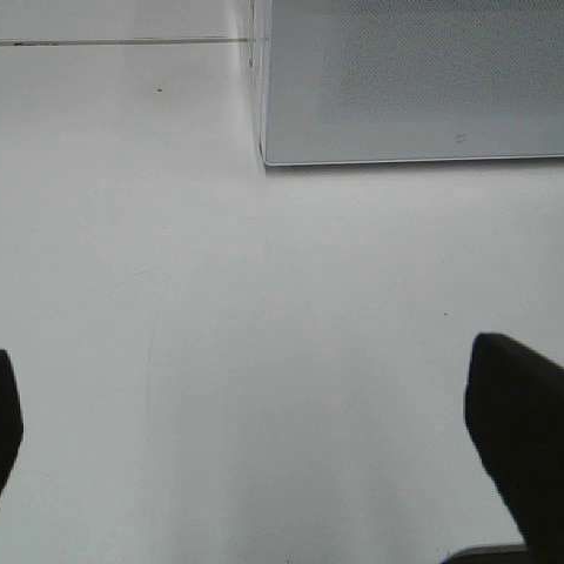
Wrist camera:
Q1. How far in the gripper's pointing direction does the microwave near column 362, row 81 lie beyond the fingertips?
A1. Around 39.6 centimetres to go.

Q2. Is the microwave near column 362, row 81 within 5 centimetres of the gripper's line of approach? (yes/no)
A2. No

